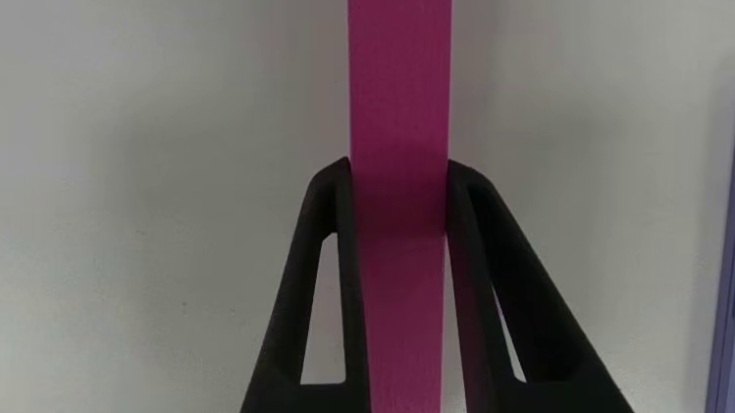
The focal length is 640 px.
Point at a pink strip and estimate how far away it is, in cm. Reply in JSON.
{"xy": [399, 156], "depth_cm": 11.3}
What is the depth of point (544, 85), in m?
0.14
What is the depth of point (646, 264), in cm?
14.4
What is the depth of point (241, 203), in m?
0.14
